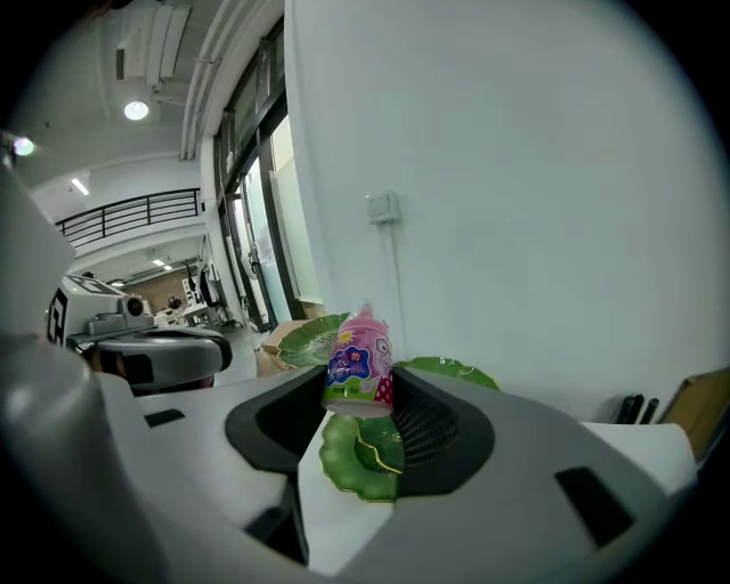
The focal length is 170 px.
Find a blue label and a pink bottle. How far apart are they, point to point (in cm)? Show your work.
Blue label: pixel (348, 364), depth ~ 8.6 cm
Pink bottle: pixel (358, 386), depth ~ 7.8 cm
Offset across the image ~ 1.0 cm
Depth offset = 8.6 - 7.8 = 0.8 cm
Distance = sqrt(offset across the image**2 + depth offset**2) = sqrt(1.0**2 + 0.8**2) = 1.3 cm
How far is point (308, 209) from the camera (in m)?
0.665
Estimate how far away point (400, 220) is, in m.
0.472
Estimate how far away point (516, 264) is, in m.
0.314
